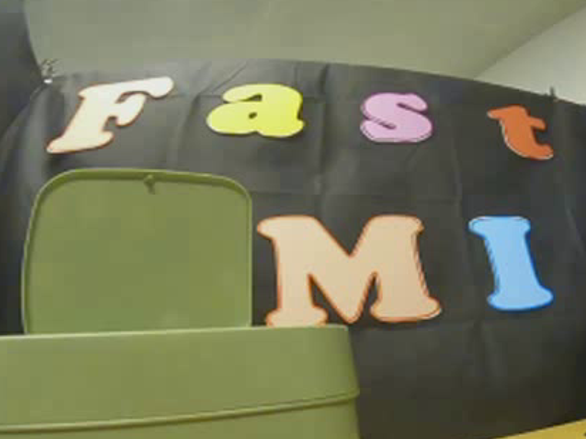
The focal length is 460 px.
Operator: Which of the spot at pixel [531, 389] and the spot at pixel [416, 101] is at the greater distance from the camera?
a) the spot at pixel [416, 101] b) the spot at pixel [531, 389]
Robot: a)
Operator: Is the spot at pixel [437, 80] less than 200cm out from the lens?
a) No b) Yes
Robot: b)
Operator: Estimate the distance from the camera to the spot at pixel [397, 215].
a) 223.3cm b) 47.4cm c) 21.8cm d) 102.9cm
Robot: d)
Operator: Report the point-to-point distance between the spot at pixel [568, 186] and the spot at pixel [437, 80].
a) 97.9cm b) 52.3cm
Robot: b)
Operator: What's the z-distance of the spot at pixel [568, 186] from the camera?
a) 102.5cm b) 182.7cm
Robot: a)
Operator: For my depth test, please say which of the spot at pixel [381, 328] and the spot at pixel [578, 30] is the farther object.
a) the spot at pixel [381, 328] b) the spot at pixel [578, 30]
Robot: b)
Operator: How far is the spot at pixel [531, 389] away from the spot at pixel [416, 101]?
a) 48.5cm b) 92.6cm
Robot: b)
